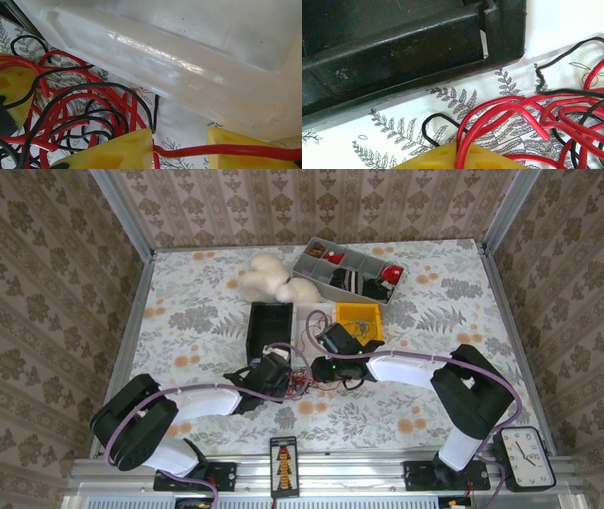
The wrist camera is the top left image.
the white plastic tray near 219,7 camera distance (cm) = 11.1
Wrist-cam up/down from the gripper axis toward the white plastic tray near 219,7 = up
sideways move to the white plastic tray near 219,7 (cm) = 2.1 right
